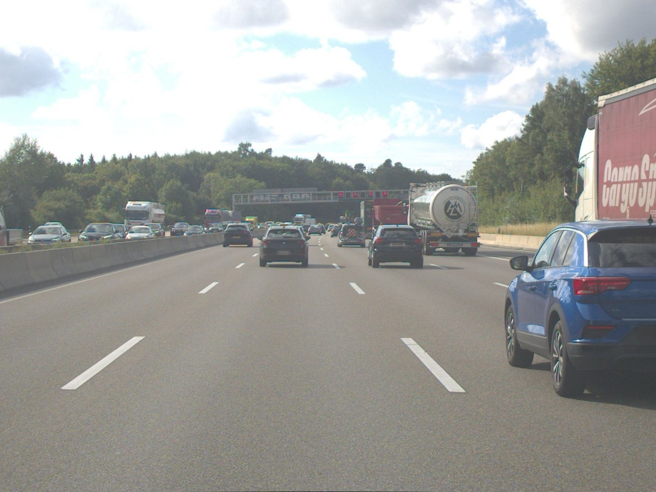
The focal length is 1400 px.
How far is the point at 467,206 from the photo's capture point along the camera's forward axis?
219 feet

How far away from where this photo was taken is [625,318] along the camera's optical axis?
34.4 ft

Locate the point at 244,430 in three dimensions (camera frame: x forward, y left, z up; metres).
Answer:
(10.33, 0.61, -1.35)

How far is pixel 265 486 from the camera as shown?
8.05 metres

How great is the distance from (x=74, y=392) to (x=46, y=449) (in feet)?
10.3

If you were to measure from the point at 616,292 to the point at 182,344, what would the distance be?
7813mm

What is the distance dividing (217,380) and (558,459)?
511cm

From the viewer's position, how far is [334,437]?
9961 millimetres

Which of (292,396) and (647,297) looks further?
(292,396)

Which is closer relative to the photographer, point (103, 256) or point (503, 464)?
point (503, 464)

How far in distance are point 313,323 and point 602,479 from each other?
42.3 ft

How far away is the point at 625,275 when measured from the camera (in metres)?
10.4

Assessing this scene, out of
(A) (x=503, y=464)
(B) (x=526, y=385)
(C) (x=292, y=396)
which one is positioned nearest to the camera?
(A) (x=503, y=464)

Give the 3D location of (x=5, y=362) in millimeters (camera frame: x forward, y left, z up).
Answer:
(15010, 3458, -1238)

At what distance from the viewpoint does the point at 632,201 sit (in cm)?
2683

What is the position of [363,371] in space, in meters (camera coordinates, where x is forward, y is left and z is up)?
(14.46, -0.37, -1.28)

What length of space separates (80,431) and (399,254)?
37543 millimetres

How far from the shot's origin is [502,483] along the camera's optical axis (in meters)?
8.25

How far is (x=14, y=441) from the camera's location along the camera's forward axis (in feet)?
31.9

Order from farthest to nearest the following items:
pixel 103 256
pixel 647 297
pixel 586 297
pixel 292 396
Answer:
pixel 103 256 > pixel 292 396 > pixel 586 297 > pixel 647 297

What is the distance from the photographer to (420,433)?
33.6 feet

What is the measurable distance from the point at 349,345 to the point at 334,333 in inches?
80.8

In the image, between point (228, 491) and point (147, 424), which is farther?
point (147, 424)
